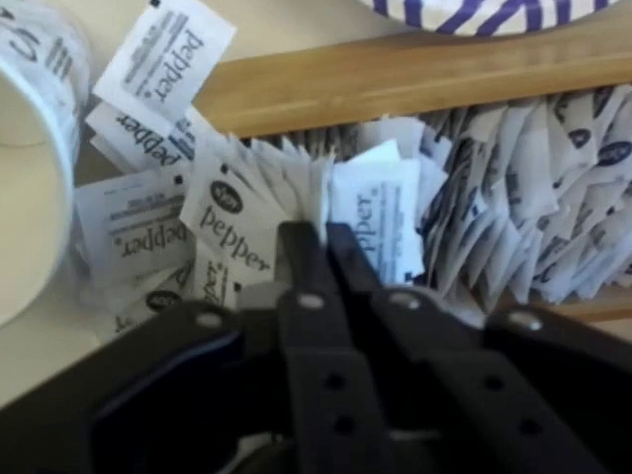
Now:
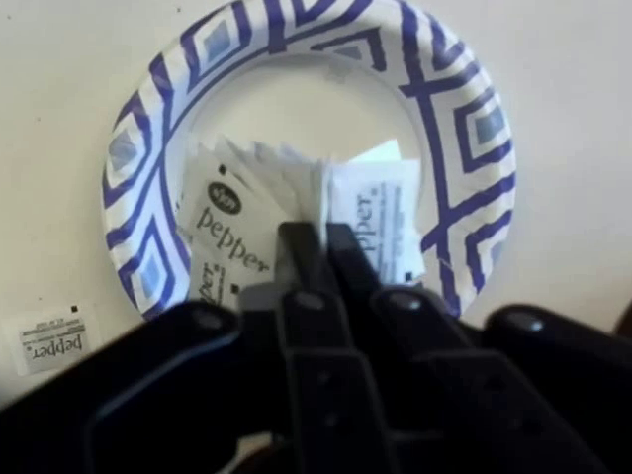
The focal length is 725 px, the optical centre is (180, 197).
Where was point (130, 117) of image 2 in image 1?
out of view
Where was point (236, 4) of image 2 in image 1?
out of view
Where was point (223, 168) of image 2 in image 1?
moved
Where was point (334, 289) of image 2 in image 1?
on the gripper
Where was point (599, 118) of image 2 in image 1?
out of view
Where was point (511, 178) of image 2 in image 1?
out of view
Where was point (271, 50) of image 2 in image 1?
out of view
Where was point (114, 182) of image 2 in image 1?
out of view
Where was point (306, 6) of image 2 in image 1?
out of view
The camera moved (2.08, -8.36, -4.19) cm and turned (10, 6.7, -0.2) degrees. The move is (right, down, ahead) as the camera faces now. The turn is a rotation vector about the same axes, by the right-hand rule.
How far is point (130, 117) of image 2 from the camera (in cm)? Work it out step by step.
Match in image 1: out of view, so can't triangulate
Depth ≈ 25.5 cm
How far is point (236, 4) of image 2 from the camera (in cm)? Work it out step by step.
Match in image 1: out of view, so can't triangulate
Depth ≈ 25.1 cm
